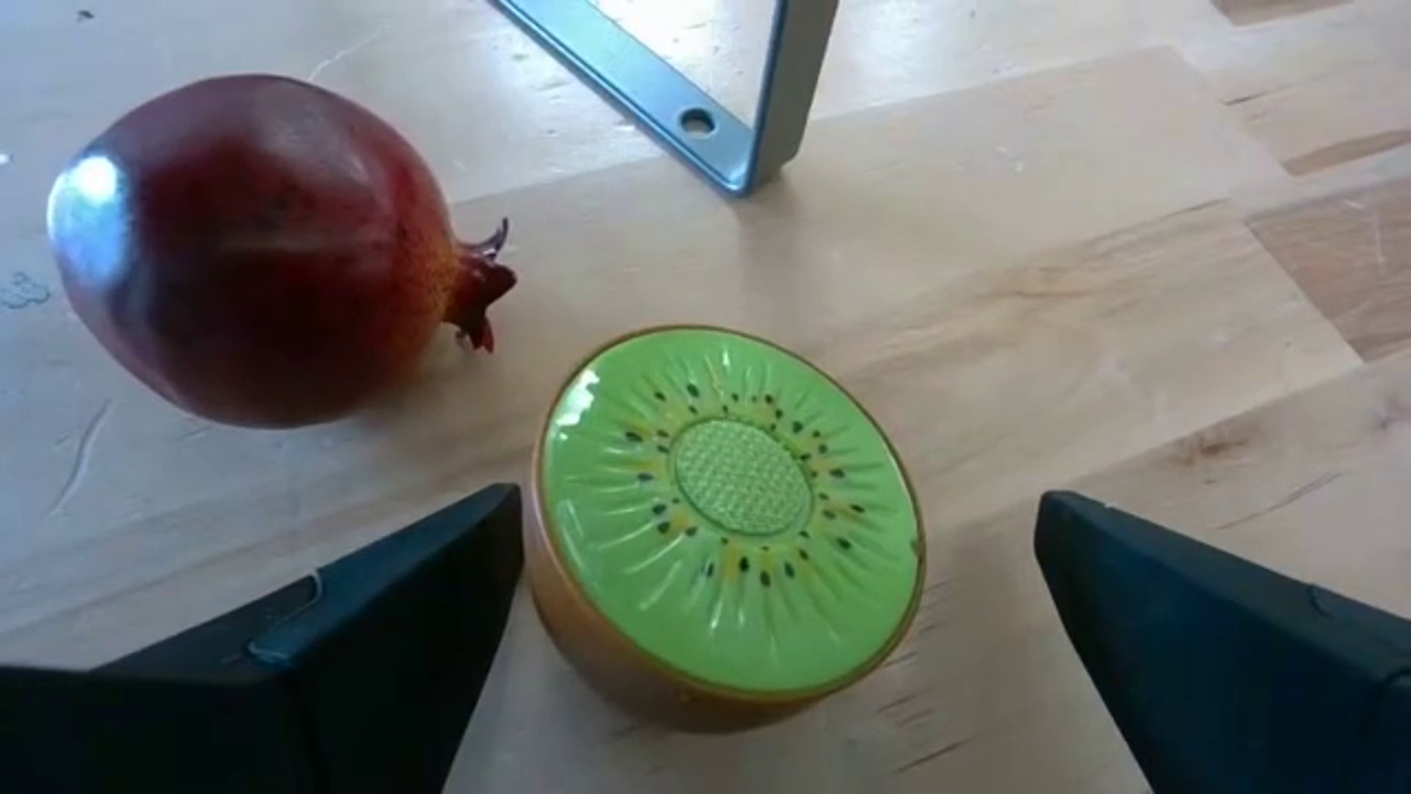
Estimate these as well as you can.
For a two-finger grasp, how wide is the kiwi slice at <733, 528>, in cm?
Maybe 4.7 cm.

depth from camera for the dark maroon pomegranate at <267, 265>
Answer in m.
The dark maroon pomegranate at <267, 265> sits about 0.084 m away.

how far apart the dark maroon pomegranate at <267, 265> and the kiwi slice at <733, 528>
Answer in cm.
The distance is about 6.3 cm.

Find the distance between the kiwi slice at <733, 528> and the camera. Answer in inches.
Roughly 3.1 in from the viewpoint.

